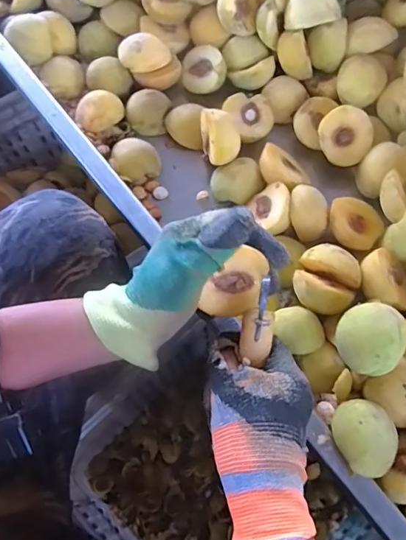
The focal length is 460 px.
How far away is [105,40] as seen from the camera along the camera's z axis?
0.60 metres

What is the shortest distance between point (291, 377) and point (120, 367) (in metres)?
0.28

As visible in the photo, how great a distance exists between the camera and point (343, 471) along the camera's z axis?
0.36m

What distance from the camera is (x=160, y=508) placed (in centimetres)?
66.6

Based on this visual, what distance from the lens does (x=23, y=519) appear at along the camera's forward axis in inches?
14.89

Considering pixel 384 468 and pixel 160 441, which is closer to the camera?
pixel 384 468

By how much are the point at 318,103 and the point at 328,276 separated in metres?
0.22

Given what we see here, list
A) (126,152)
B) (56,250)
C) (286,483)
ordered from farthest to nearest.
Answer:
(126,152) → (56,250) → (286,483)

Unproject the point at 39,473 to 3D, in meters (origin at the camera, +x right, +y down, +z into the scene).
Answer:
(-0.134, 0.169, 0.389)

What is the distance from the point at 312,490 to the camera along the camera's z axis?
0.65 meters

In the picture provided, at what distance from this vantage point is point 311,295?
42.9 cm

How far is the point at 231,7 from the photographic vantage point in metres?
0.54

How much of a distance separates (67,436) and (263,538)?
0.20 m

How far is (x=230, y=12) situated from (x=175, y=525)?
0.68 metres

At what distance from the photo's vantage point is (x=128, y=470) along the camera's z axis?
67.6 cm

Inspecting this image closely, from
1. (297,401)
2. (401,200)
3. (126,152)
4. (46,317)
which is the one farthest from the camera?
(126,152)

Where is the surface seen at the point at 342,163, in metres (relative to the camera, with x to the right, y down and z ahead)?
(0.163, -0.123, 0.530)

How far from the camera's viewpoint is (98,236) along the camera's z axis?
0.41m

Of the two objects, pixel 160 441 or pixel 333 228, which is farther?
pixel 160 441

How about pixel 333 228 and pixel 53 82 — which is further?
pixel 53 82

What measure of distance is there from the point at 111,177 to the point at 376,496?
0.38 meters

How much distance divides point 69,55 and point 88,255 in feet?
1.10

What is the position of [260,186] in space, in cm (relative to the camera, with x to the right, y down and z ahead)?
(6.5, -9.2, 51.4)
